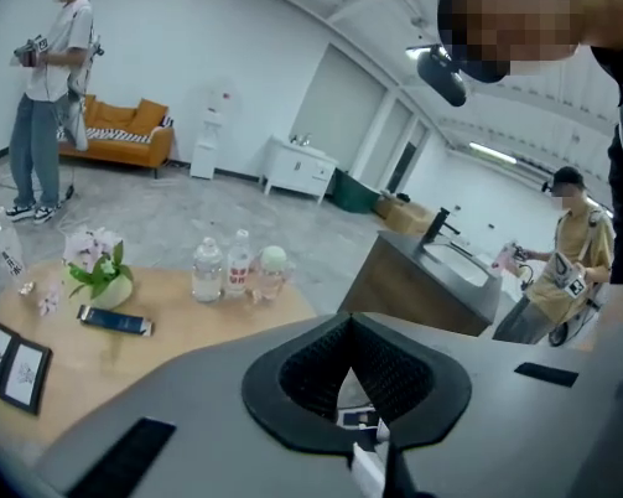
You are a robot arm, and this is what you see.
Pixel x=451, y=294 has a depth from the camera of 0.4 m.
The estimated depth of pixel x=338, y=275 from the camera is 1.7 m.
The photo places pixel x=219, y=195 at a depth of 2.1 m.
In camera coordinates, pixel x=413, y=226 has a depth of 3.2 m.
